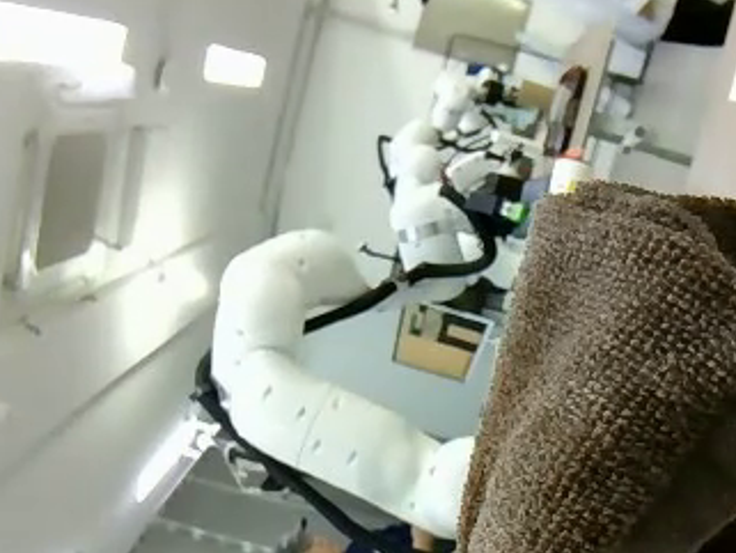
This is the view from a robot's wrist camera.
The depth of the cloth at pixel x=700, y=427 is 0.101m.
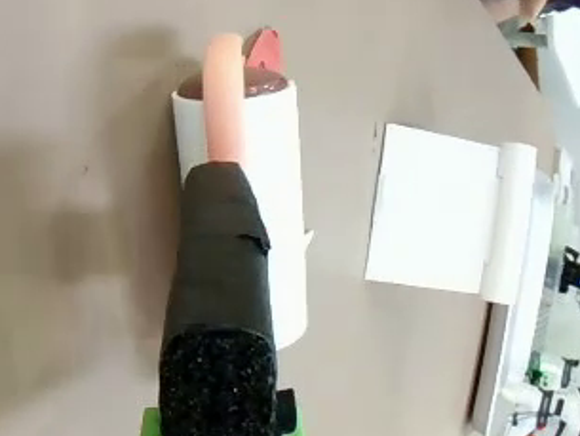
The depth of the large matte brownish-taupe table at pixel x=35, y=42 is 0.195m.
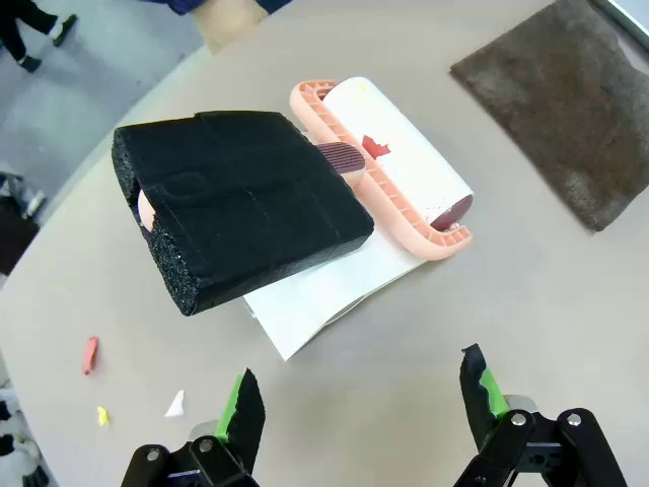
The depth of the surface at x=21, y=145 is 1.242m.
